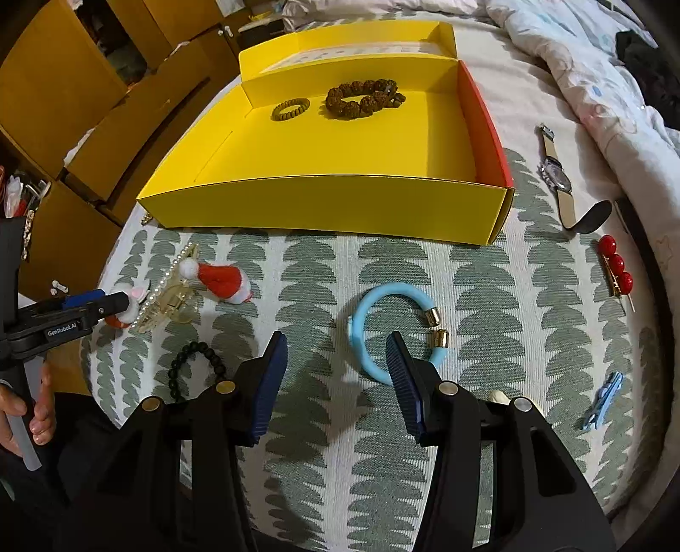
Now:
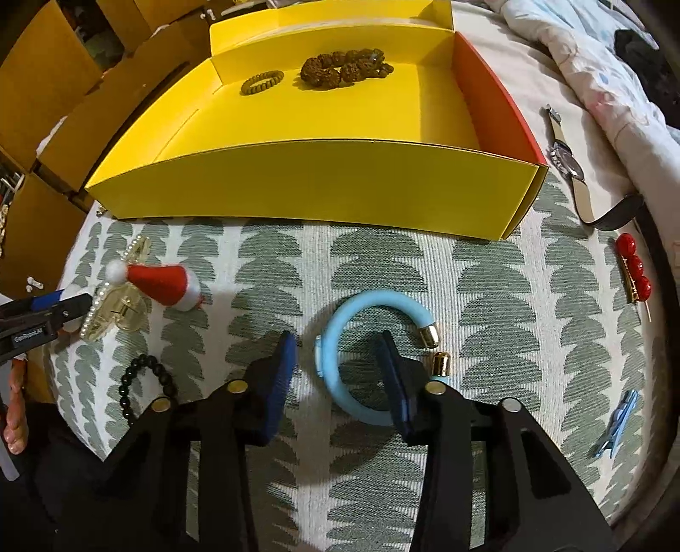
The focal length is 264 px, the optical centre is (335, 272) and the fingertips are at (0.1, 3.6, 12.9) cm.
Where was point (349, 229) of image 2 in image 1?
[372, 238]
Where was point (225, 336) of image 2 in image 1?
[273, 322]
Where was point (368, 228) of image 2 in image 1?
[386, 237]
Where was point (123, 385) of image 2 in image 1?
[172, 369]
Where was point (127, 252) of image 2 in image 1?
[180, 255]
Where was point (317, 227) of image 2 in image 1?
[347, 237]
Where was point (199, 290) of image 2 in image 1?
[250, 287]
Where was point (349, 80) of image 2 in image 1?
[368, 111]
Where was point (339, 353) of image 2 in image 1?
[365, 331]
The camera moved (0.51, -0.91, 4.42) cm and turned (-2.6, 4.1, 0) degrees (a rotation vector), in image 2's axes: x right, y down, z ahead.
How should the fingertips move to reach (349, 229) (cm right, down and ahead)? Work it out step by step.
Match in image 1: (372, 238)
Lens distortion: small
With the camera's turn undone = (372, 238) rotated by (2.6, -4.1, 0) degrees = (353, 226)
Shift in x = 353 − 349 = 4 px, too small to triangulate
Estimated depth ≈ 13.9 cm
Right of the camera = (x − centre x) × depth / focal length = (349 − 335) × 13.9 / 264 = 0.7 cm
Down from the camera = (y − centre y) × depth / focal length = (229 − 272) × 13.9 / 264 = -2.3 cm
From the fingertips = (right, down, depth) − fingertips = (0.7, -2.3, 13.9) − (0.1, 3.6, 12.9) = (0.6, -5.9, 1.0) cm
Would the fingertips close on that exact spot? no
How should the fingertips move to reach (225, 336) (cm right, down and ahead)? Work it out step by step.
Match in image 1: (273, 322)
Lens distortion: too large to triangulate
Estimated depth ≈ 14.1 cm
Right of the camera ≈ -6.4 cm
Down from the camera ≈ 3.7 cm
From the fingertips = (right, down, depth) − fingertips = (-6.4, 3.7, 14.1) − (0.1, 3.6, 12.9) = (-6.5, 0.1, 1.2) cm
Would the fingertips close on that exact spot? no
